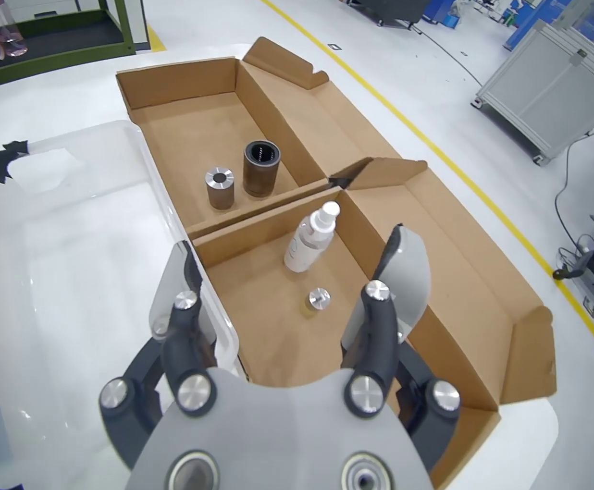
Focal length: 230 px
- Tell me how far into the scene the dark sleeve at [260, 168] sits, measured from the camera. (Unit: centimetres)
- Approximately 30.9 cm.
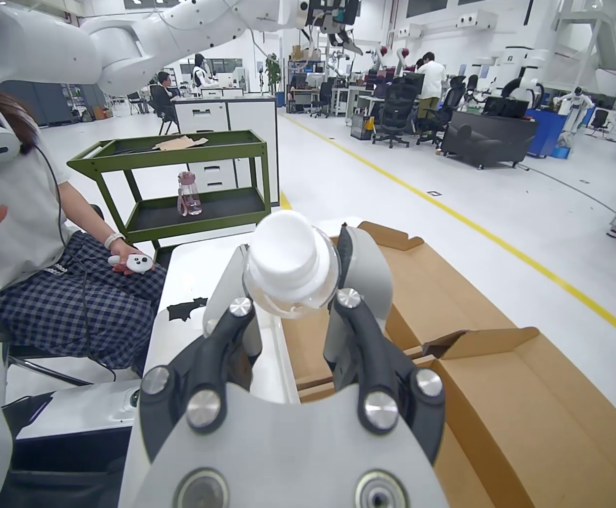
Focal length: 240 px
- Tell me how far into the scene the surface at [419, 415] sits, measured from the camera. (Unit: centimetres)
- Approximately 6.3 cm.
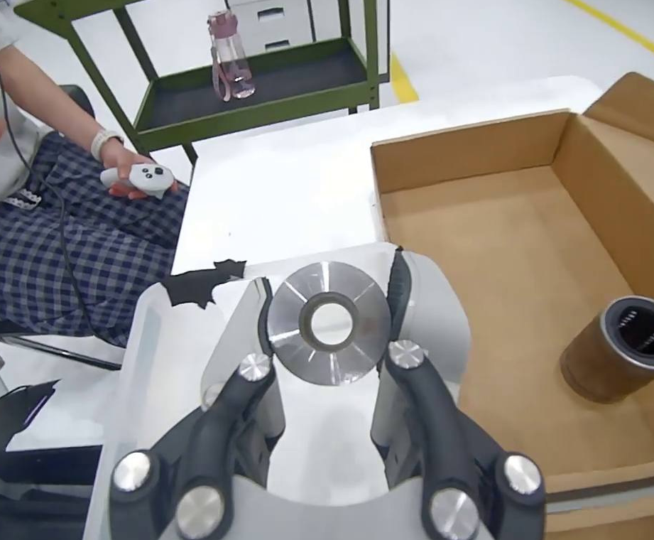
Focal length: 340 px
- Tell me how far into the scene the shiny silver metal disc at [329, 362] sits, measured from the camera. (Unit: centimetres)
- Approximately 10.1 cm.
